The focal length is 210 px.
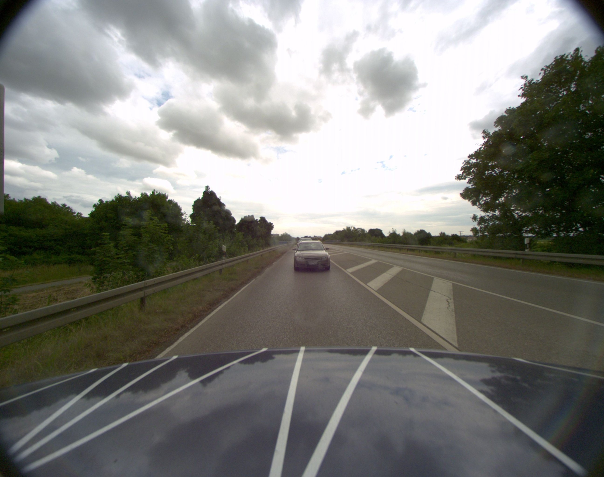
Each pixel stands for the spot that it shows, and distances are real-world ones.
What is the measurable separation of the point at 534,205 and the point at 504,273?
14.1ft

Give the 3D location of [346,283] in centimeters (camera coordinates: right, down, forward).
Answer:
(153, 153, 758)

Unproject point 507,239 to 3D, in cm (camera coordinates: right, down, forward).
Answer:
(1139, -10, 1183)

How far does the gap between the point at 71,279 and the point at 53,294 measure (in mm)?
4540

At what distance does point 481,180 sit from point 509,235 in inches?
142

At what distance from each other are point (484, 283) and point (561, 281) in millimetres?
2469

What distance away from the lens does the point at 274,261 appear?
1489 centimetres

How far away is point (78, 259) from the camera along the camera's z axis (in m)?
27.1

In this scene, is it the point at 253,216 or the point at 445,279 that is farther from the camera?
the point at 253,216

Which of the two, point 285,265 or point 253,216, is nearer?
point 285,265

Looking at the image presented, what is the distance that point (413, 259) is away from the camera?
14430 millimetres

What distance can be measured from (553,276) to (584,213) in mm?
3397

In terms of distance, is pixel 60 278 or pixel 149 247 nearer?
pixel 149 247

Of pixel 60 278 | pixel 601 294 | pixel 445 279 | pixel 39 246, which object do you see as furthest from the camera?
pixel 39 246

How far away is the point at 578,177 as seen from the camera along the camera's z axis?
8.31 m

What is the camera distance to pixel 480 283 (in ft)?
23.1

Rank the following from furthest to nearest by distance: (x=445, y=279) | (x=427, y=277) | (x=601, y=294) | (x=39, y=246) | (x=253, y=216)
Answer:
(x=253, y=216) → (x=39, y=246) → (x=427, y=277) → (x=445, y=279) → (x=601, y=294)

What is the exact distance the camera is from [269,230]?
5255 cm

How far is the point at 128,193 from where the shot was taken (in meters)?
25.4

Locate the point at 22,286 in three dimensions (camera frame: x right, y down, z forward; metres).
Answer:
(-5.24, 0.85, 3.96)

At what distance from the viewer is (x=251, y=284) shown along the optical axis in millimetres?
7931

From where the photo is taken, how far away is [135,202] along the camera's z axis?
25518mm

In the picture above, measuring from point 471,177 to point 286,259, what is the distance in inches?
535
